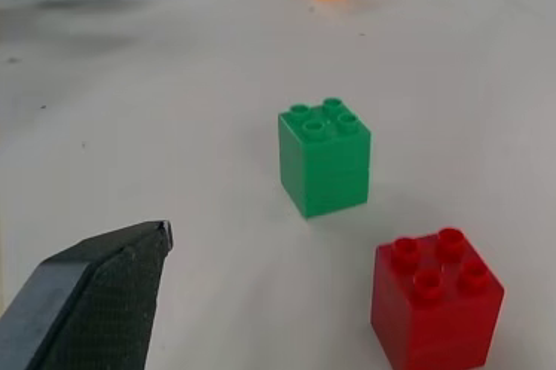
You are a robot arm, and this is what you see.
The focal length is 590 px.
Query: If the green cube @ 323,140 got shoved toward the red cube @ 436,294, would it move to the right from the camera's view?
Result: yes
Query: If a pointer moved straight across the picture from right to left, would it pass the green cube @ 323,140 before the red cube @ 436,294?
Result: no
